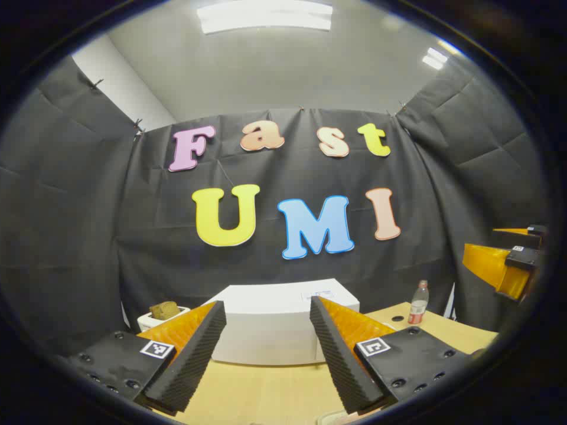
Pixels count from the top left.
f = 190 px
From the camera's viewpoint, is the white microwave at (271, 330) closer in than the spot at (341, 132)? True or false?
True.
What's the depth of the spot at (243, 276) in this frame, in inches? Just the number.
33.0
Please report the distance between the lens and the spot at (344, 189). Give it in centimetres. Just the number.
98.7
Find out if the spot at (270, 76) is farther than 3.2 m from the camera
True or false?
False.
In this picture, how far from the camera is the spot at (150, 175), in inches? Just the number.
36.5
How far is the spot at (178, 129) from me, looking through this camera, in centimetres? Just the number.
108.5
